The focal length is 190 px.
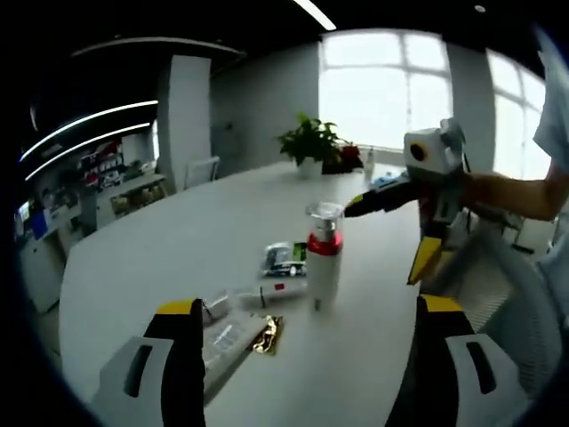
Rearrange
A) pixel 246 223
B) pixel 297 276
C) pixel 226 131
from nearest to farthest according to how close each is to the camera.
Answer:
1. pixel 297 276
2. pixel 246 223
3. pixel 226 131

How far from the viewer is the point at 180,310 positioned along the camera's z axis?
0.074 meters

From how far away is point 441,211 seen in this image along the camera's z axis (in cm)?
16.2

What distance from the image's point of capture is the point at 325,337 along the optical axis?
0.716ft

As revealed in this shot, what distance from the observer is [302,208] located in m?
0.639

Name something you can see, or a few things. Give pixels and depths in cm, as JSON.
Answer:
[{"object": "dark sachet", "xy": [284, 258], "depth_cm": 38.0}, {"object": "white table", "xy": [161, 258], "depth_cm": 36.6}, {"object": "white pump bottle", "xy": [324, 261], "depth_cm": 20.3}, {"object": "gold packet", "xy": [267, 334], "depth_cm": 21.9}, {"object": "white tube", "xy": [267, 292], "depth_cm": 26.4}, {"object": "potted plant", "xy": [309, 142], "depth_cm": 94.7}]

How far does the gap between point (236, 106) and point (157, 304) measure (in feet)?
10.178

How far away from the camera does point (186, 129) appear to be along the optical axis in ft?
6.517

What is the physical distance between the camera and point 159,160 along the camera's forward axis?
6.977 feet

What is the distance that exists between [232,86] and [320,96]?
5.154 feet

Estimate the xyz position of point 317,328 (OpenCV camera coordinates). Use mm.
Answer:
(20, 154, 233)

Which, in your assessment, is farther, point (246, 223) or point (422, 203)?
point (246, 223)

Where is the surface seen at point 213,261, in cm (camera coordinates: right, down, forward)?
(-19.6, 9.3, 37.1)

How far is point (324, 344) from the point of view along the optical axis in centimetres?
20.8

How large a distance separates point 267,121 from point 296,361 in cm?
278.5

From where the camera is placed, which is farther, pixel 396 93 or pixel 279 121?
pixel 279 121

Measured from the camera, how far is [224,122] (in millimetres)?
2674

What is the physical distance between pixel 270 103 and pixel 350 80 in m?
1.159
